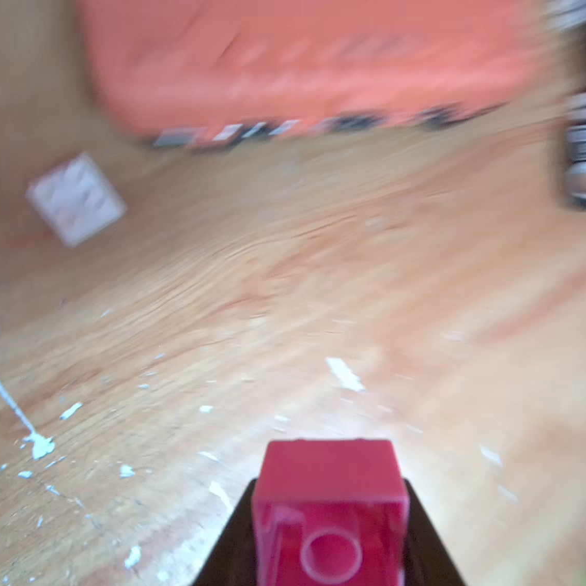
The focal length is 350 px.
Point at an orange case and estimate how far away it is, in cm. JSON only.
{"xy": [208, 72], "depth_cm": 17.1}
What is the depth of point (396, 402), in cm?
25.8
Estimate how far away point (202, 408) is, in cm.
21.4
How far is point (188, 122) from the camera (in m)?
0.181
